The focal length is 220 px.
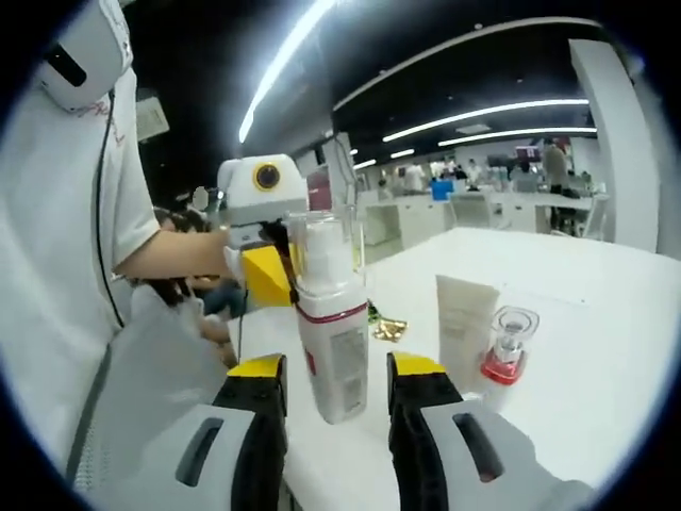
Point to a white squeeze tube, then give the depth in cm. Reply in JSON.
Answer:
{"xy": [465, 319], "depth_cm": 15.9}

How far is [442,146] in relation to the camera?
444.3cm

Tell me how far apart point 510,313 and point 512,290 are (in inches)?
16.27

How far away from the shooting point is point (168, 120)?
1892 millimetres

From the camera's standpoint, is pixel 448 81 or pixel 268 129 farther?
pixel 448 81

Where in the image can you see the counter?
(596,351)

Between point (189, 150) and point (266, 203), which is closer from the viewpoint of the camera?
point (266, 203)

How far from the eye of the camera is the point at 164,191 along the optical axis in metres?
3.427

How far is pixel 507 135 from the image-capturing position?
3.357 m

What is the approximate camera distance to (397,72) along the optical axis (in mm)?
2345

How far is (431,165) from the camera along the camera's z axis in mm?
4687

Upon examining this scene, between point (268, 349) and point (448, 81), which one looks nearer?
point (268, 349)

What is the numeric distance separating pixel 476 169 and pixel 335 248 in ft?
18.490

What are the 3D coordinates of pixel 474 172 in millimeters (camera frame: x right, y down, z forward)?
(3203, -1950, 4304)

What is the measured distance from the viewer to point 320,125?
54.1cm

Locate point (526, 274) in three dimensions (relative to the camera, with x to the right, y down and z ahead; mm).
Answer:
(531, 49, 466)

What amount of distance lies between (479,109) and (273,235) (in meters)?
5.008

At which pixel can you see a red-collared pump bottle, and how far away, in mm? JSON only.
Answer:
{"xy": [336, 357], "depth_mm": 98}

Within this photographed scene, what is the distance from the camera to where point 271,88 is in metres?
0.707

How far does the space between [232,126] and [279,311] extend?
324.1 cm
